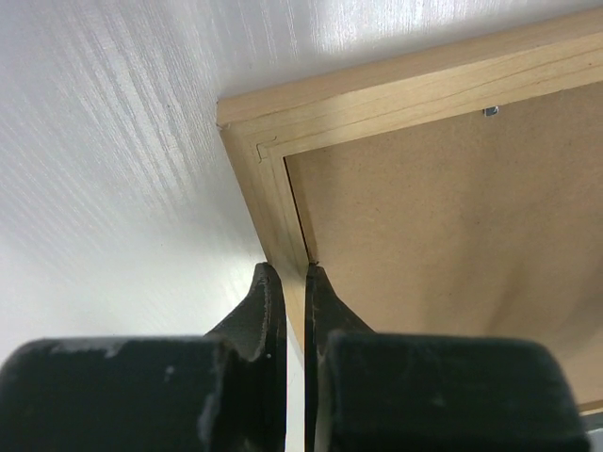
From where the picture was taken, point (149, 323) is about 7.0 in away.
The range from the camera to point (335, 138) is 4.1 in.
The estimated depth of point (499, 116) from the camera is 4.5 in.
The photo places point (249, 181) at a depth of 4.3 in.
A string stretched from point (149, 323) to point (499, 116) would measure 6.7 in.
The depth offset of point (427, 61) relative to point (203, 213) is -1.5 in.
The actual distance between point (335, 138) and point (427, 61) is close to 1.3 in.
